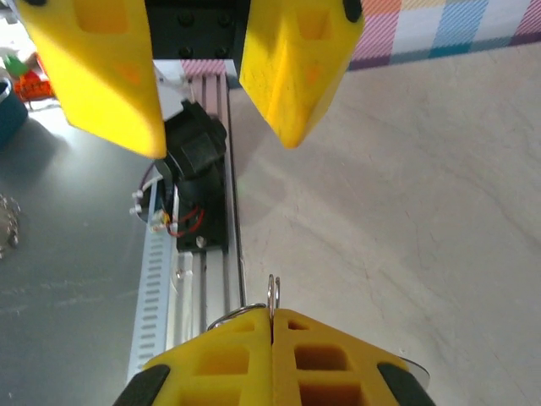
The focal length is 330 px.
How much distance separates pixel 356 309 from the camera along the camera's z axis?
382 mm

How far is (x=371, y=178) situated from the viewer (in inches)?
19.43

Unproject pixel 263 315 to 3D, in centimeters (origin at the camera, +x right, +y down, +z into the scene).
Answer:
(-0.1, 2.9, 8.5)

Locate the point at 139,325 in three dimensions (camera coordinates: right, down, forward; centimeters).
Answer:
(-15.3, 14.5, 39.6)

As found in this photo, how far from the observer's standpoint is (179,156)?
14.90 inches

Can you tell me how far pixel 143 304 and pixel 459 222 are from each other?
0.420 m

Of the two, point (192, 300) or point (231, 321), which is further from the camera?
point (192, 300)

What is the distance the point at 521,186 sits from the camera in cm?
45.9

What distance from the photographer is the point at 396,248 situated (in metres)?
0.423

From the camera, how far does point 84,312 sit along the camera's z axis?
41.2 cm

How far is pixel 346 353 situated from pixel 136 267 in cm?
42.4

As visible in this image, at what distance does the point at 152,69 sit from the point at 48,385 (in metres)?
0.431

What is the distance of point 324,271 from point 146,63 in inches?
14.68

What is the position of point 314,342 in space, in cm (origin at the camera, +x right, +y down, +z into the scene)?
(1.0, 3.0, 7.2)

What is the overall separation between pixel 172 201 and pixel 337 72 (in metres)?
0.444

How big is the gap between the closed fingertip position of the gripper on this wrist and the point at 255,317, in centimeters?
1.1

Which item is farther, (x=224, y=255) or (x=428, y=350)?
(x=224, y=255)

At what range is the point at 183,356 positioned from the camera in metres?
0.067

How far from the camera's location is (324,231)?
1.470ft

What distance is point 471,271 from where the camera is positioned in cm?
39.5

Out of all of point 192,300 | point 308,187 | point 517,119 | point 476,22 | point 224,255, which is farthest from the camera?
point 476,22

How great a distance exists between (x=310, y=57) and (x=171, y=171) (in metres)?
0.331

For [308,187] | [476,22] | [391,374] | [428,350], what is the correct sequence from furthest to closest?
1. [476,22]
2. [308,187]
3. [428,350]
4. [391,374]

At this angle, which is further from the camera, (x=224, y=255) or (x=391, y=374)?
(x=224, y=255)

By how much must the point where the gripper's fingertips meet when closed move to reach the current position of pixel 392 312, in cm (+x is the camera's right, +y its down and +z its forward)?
(14.2, 8.8, 28.3)

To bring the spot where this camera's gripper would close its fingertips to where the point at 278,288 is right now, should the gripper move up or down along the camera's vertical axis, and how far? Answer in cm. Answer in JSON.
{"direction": "down", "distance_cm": 6.5}

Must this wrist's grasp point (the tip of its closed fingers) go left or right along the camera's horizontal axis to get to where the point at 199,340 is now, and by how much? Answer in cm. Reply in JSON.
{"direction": "left", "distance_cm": 1.6}
